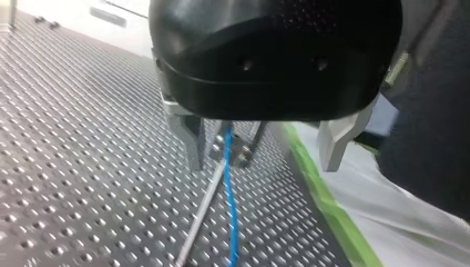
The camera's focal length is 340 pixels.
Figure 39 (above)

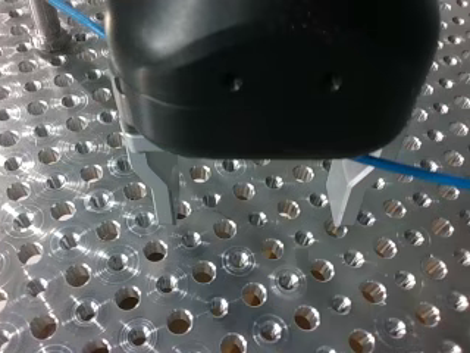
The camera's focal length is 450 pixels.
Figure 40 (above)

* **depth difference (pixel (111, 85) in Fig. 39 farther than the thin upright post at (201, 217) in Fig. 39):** 316 mm
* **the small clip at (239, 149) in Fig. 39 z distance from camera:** 230 mm
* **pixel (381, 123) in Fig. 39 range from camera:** 1050 mm
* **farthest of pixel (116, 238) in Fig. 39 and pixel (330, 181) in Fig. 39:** pixel (330, 181) in Fig. 39
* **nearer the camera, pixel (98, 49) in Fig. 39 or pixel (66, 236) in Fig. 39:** pixel (66, 236) in Fig. 39
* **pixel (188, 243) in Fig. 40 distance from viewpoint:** 171 mm
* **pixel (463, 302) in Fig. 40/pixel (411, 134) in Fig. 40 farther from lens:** pixel (411, 134) in Fig. 40
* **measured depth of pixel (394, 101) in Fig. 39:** 1260 mm
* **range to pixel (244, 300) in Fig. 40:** 162 mm
